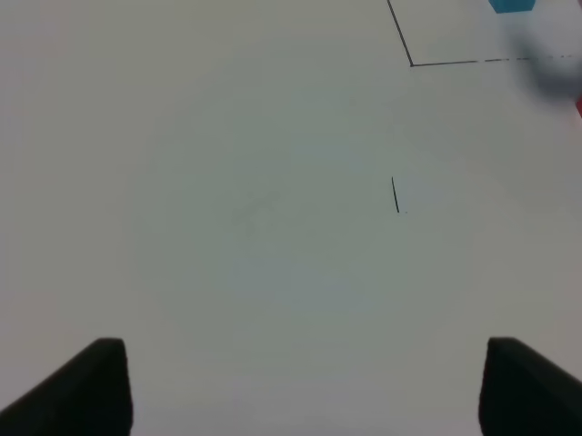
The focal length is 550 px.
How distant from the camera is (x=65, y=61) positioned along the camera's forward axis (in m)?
0.53

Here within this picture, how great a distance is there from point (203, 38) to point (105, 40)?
0.10m

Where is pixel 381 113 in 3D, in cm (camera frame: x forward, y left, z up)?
(49.9, -7.7, 9.7)

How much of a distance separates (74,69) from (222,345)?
1.056 ft

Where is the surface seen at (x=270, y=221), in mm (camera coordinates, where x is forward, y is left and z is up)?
(421, 20, 0)

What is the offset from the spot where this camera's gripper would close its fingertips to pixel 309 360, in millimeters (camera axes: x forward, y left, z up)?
(230, -5, -59)

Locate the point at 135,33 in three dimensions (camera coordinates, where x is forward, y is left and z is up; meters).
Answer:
(0.559, 0.162, 0.190)

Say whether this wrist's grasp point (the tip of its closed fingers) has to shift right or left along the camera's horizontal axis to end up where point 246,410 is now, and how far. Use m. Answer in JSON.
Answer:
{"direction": "left", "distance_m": 0.033}

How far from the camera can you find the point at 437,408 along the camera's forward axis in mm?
338

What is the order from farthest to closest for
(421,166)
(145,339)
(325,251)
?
(421,166) > (325,251) > (145,339)

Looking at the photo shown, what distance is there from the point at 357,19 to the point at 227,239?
1.022 ft

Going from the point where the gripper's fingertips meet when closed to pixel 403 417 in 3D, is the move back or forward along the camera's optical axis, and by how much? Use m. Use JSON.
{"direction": "forward", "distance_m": 0.211}

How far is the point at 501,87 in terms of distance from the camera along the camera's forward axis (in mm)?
527

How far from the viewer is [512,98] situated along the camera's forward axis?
517 millimetres

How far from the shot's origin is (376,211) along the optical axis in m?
0.43

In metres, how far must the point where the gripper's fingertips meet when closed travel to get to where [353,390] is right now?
0.23

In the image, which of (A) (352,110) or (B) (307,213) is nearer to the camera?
(B) (307,213)

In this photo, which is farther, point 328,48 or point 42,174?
point 328,48

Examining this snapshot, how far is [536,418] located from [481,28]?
1.845 feet

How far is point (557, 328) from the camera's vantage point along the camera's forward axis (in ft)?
1.23

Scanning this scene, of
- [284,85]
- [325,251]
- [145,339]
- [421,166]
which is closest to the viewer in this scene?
[145,339]

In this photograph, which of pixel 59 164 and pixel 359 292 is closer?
pixel 359 292

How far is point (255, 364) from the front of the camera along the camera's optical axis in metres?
0.35

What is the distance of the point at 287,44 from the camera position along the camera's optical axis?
1.829ft

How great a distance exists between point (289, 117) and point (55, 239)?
0.22 m

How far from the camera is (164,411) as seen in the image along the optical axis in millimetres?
331

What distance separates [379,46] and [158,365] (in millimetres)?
381
